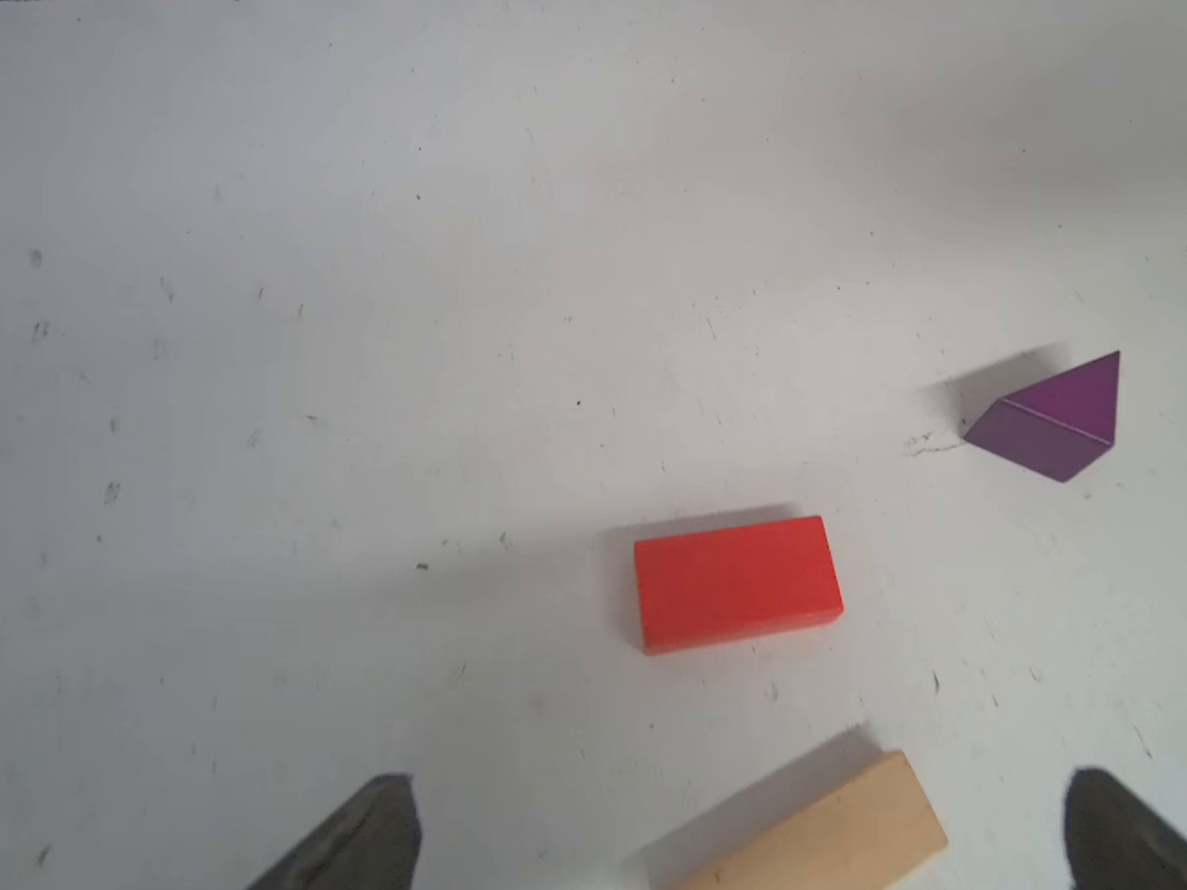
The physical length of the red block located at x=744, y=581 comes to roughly 5.9 cm.
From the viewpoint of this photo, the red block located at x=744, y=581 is 19.8 cm away.
